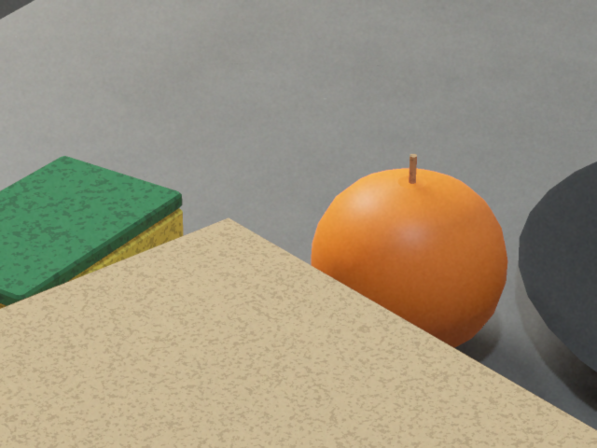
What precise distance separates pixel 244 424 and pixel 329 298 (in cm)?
7.3

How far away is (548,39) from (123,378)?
425mm

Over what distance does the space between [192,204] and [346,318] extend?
177mm

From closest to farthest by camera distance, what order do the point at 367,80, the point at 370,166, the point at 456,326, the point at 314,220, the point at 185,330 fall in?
the point at 185,330 < the point at 456,326 < the point at 314,220 < the point at 370,166 < the point at 367,80

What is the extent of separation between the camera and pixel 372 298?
512 millimetres

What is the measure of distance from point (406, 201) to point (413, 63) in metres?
0.276

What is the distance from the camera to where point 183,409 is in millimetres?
442

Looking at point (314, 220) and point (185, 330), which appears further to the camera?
point (314, 220)

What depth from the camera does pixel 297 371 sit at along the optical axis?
459mm

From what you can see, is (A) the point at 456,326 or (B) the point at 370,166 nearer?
(A) the point at 456,326

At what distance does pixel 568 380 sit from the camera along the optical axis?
0.535 m

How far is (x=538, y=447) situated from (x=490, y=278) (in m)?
0.103

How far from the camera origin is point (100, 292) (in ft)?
1.635

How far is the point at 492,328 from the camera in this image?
1.850 ft

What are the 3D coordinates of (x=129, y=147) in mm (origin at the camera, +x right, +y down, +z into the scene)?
(-77, -35, 695)

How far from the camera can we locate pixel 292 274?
0.509 metres

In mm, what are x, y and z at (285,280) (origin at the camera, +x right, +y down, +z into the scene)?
(-4, 19, 506)

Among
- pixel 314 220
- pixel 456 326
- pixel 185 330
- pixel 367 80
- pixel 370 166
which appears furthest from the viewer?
pixel 367 80

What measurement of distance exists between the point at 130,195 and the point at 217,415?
0.154 m

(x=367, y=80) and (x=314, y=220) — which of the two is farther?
(x=367, y=80)

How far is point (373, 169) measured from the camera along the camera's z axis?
26.65 inches

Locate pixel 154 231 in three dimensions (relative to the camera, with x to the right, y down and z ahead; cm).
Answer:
(-5.3, 0.3, 56.5)

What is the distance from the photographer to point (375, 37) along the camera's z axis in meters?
0.813
